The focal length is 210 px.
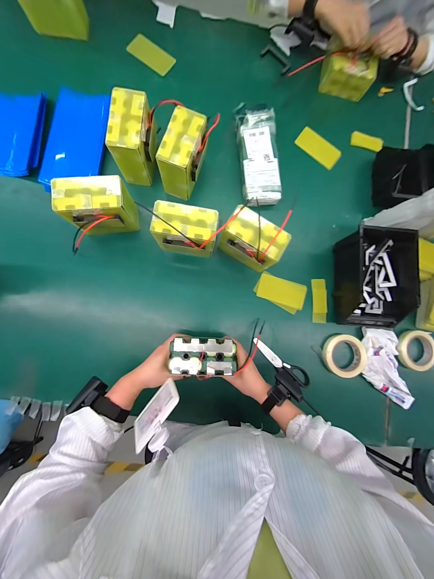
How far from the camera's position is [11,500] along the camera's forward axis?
280 millimetres

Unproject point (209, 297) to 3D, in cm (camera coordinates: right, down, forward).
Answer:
(-2.1, 2.5, 62.5)

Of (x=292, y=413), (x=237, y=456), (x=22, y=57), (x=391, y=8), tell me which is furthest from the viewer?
(x=22, y=57)

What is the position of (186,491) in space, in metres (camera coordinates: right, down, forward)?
(-0.033, 0.216, 0.229)

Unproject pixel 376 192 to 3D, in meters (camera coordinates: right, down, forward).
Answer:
(0.481, -0.291, 0.646)

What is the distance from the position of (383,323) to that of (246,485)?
556 millimetres

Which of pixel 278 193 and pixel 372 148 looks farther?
pixel 372 148

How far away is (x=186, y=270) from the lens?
24.22 inches

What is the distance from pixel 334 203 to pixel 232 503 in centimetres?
73.3

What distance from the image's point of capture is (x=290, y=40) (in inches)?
27.46

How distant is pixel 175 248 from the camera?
52.8 centimetres

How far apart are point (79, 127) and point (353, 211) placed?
2.692 feet

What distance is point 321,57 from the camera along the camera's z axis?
65.8cm

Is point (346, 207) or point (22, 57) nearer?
point (346, 207)

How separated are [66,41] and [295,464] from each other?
1.12 metres

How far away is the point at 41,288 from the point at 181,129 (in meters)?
0.54

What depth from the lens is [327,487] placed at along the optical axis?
0.24 meters

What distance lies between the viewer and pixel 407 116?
0.71 metres

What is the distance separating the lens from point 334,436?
393 mm

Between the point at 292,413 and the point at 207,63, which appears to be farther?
the point at 207,63

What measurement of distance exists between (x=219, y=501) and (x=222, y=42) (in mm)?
1096

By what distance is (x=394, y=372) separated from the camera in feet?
1.98

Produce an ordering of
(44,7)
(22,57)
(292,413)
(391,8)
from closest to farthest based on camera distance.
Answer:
1. (292,413)
2. (44,7)
3. (391,8)
4. (22,57)
